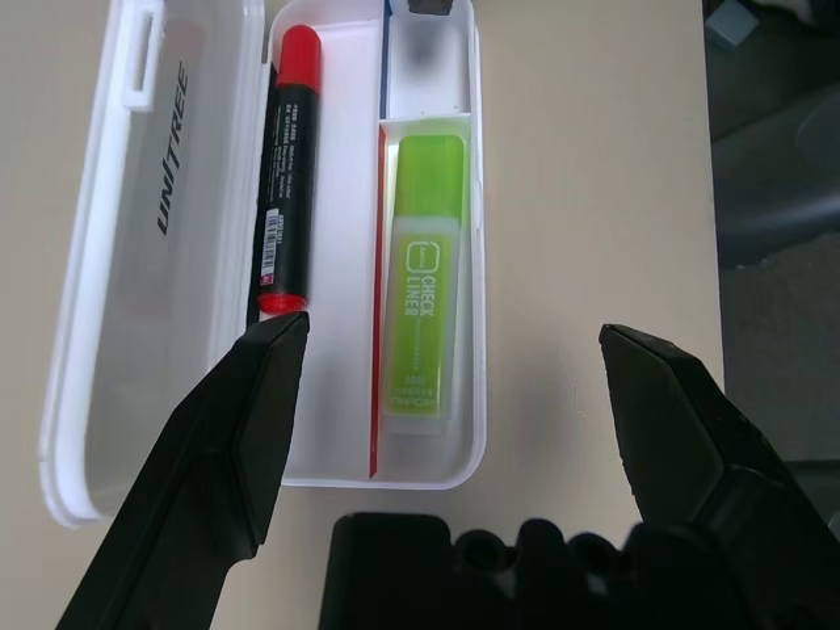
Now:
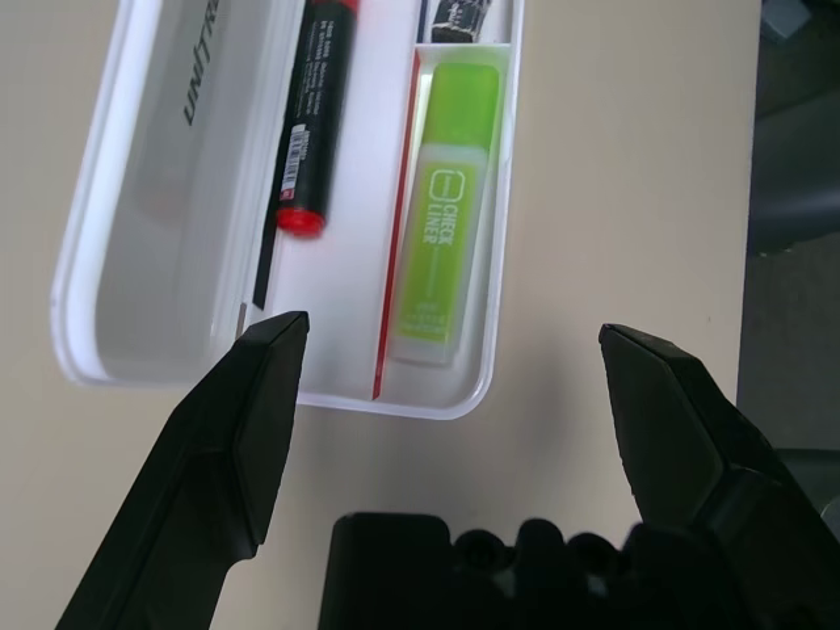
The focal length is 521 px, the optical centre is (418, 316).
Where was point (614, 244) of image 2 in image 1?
[592, 298]
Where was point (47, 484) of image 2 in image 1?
[48, 594]
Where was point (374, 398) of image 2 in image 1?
[371, 476]
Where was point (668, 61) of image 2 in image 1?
[624, 114]
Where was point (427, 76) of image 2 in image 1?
[393, 147]
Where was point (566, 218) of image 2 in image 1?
[542, 276]
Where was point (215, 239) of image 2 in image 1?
[199, 337]
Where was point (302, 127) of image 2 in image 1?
[276, 212]
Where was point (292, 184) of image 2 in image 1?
[270, 269]
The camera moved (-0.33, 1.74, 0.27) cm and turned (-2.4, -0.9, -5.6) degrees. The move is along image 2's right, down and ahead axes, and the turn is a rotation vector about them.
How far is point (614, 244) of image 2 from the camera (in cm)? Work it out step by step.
Match in image 1: (592, 298)
Lens distortion: small
With the camera's turn undone = (592, 298) rotated by (2.4, 0.9, 5.6) degrees = (603, 294)
Disparity in y = 294 - 244 = 50 px
Pixels from centre = 294 - 316 = -22 px
Depth = (focal length * move down - pixels from centre * move ahead) / disparity = (521 * 1.74 - (-22) * 0.27) / 50 = (906.54 - (-5.94)) / 50 = 912.48 / 50 = 18.2 cm
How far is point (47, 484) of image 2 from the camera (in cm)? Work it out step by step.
Match in image 1: (48, 594)
Lens distortion: small
With the camera's turn undone = (48, 594) rotated by (2.4, 0.9, 5.6) degrees = (44, 528)
Disparity in y = 528 - 484 = 44 px
Pixels from centre = 528 - 316 = 212 px
Depth = (focal length * move down - pixels from centre * move ahead) / disparity = (521 * 1.74 - 212 * 0.27) / 44 = (906.54 - 57.24) / 44 = 849.3 / 44 = 19.3 cm
